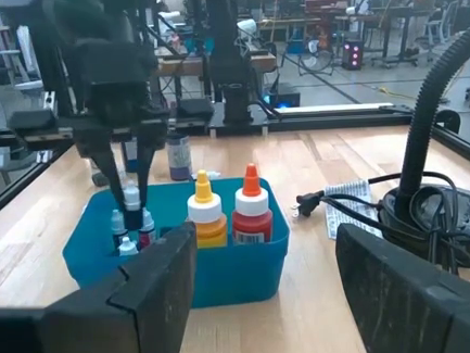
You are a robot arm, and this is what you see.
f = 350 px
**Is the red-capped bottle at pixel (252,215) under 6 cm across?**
Yes

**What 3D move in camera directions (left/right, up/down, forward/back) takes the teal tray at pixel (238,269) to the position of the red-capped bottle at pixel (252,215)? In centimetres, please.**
1.1 cm to the right; 4.3 cm up; 0.4 cm back

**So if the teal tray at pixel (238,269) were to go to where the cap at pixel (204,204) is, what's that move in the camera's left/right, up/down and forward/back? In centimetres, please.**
2.6 cm to the left; 5.2 cm up; 0.8 cm back

